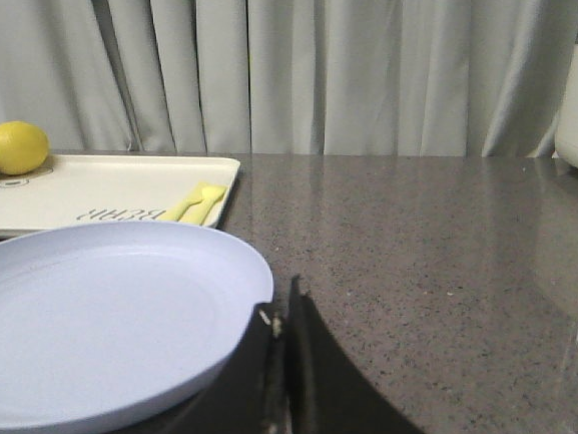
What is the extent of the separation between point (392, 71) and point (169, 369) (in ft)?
1.885

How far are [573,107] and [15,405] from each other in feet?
2.170

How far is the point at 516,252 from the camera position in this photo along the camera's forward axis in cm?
43.2

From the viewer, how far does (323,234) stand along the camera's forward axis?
464 millimetres

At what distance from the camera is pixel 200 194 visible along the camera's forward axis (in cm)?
54.5

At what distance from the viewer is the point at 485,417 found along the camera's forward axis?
0.249m

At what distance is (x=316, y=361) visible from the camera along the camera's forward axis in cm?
8.6

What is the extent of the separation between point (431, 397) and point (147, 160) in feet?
1.718

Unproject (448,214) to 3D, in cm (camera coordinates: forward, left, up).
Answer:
(51.6, -16.4, 0.2)

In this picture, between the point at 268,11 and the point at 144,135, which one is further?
the point at 144,135

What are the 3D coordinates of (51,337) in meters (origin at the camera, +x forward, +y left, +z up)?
(0.301, 0.145, -0.073)

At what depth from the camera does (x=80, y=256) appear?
38.7 cm

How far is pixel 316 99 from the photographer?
0.735m

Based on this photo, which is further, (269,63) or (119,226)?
(269,63)

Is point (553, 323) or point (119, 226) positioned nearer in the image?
point (553, 323)

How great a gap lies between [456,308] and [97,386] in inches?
9.09

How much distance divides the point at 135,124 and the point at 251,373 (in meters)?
0.740

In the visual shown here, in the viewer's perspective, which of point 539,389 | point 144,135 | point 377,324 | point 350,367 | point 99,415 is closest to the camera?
point 350,367

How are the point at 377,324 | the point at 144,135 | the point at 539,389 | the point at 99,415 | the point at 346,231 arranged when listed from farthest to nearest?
1. the point at 144,135
2. the point at 346,231
3. the point at 377,324
4. the point at 539,389
5. the point at 99,415

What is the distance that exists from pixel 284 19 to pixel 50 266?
0.486m

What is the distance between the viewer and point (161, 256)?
388mm

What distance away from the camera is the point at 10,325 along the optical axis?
315 mm

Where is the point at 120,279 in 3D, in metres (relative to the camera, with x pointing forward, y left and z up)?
(0.365, 0.125, -0.046)
